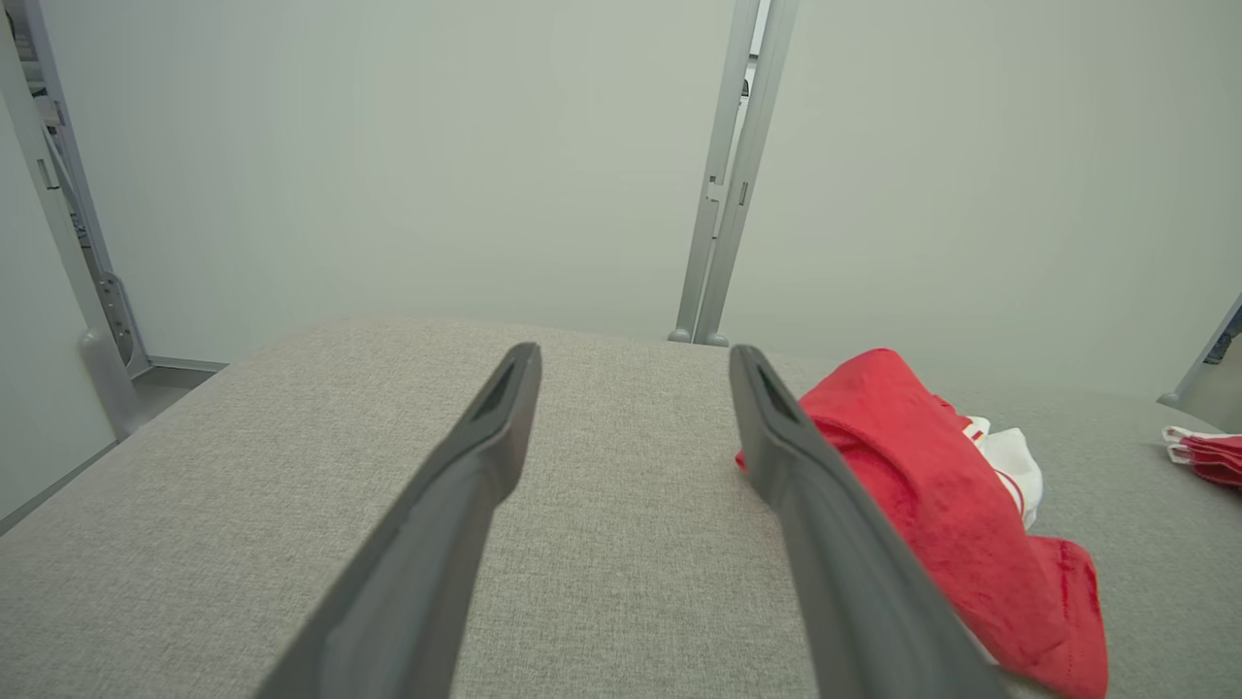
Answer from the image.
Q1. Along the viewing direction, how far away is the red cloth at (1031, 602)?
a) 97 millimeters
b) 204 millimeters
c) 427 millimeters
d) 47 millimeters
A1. b

